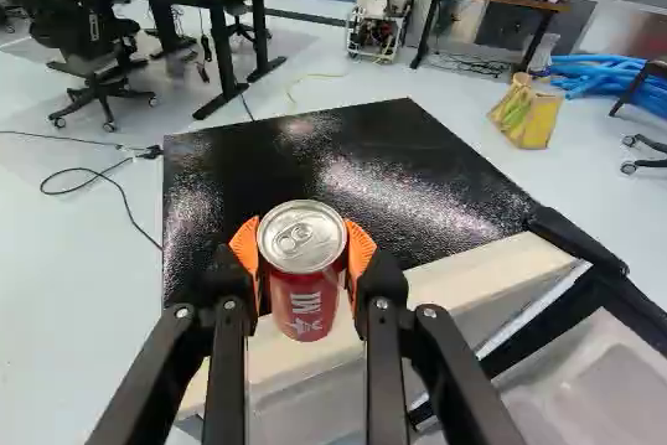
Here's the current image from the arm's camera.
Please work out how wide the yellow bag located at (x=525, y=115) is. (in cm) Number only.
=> 38.1
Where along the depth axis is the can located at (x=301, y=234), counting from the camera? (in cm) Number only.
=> 18.3
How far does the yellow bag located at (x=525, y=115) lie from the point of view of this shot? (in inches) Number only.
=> 72.3
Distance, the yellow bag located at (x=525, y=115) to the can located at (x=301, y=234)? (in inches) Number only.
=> 86.6
